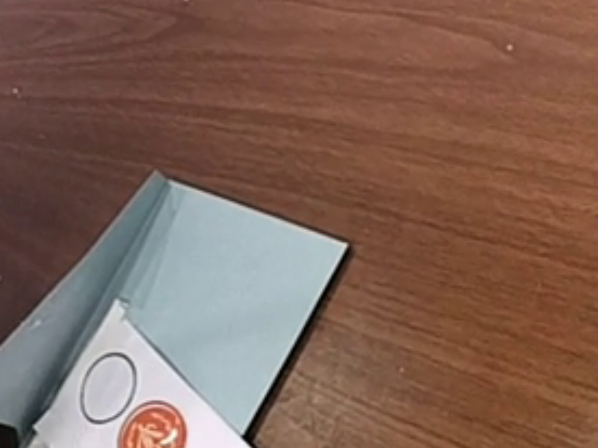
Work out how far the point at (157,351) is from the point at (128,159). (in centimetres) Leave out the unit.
11.8
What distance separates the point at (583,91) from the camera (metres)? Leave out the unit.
0.276
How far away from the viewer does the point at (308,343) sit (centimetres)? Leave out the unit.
28.3
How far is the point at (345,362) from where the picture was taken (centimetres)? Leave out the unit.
27.1
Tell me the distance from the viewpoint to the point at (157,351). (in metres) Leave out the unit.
0.313
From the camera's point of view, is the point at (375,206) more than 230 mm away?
yes
